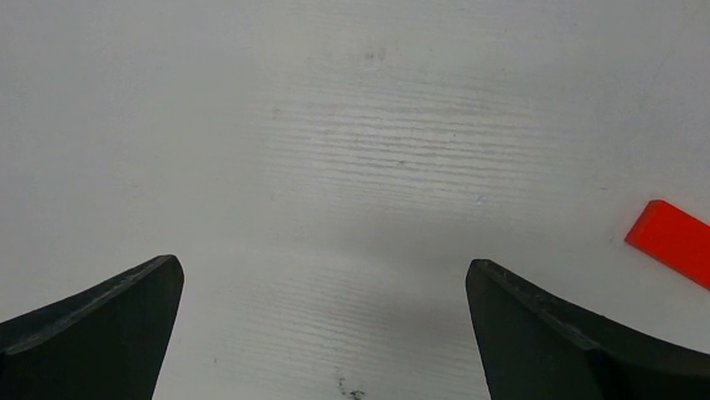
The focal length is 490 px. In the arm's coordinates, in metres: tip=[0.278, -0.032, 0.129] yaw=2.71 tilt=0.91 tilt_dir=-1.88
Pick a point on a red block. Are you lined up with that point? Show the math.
Red block: pixel (686, 247)
Spot straight below the gripper: (364, 248)
Offset right in the image ≈ 0.155 m
Offset up in the image ≈ 0.003 m
Image right, in the arm's axes = (cos(yaw), sin(yaw)) = (cos(2.71), sin(2.71)) = (-0.908, 0.418)
Image up, in the arm's axes = (-sin(yaw), cos(yaw)) = (-0.418, -0.908)
Move = offset right · image right + offset up · image up = 0.155 · (-0.908, 0.418) + 0.003 · (-0.418, -0.908) = (-0.142, 0.062) m
Target = tip + move = (0.278, -0.032) + (-0.142, 0.062) = (0.136, 0.030) m
Distance to move = √((-0.142)² + 0.062²) = 0.155 m
Lined up (within 0.02 m)? 0.155 ≥ 0.02, so no
